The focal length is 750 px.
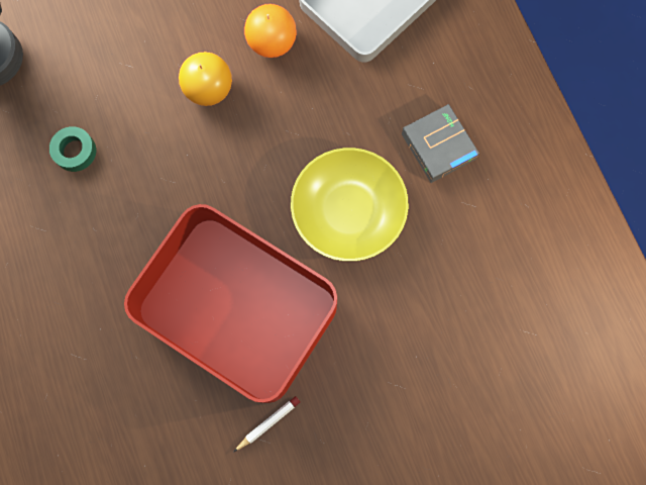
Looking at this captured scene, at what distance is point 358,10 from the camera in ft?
3.499

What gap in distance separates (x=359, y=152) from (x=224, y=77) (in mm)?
206

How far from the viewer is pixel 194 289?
97.9cm

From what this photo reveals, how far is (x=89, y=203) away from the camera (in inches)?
39.78

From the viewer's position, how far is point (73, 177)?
101.9 cm

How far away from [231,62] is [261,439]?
20.39 inches

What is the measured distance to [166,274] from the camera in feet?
3.228

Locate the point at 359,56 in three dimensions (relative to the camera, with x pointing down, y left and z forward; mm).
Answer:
(-259, -51, 1037)

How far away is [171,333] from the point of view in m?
0.966

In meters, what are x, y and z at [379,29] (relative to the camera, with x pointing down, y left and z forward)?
(-0.302, -0.080, 1.059)

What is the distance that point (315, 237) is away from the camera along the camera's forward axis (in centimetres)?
97.7

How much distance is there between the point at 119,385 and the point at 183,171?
0.296 meters

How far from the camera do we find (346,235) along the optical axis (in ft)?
3.252

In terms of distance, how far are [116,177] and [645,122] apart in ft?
4.607

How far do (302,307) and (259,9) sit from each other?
0.405 m

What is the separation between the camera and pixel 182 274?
0.984m

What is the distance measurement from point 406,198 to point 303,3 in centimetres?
32.0

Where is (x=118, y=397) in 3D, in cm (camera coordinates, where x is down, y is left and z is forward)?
(19.8, 26.1, 95.2)
